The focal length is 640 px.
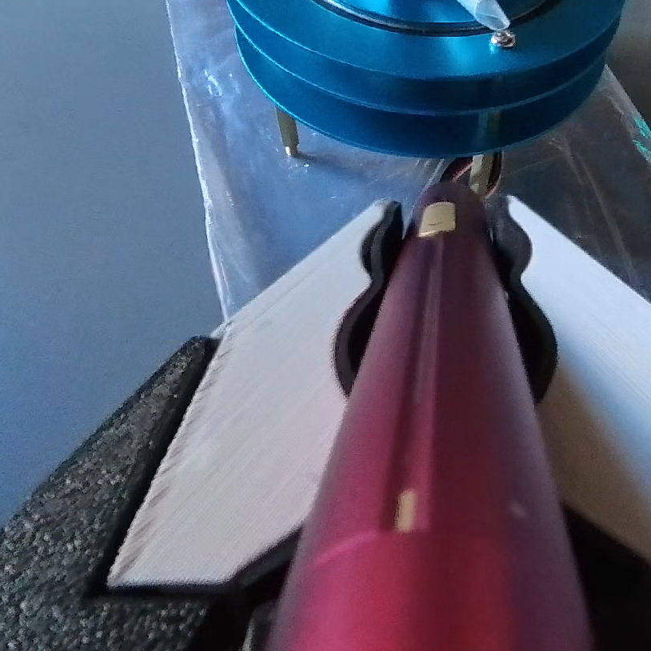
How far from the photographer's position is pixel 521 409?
68mm

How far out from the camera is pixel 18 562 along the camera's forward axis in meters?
0.07

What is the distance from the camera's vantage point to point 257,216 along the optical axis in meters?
0.23

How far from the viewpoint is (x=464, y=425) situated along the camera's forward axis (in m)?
0.06

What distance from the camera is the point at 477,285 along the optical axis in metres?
0.09

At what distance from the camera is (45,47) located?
27.6 cm
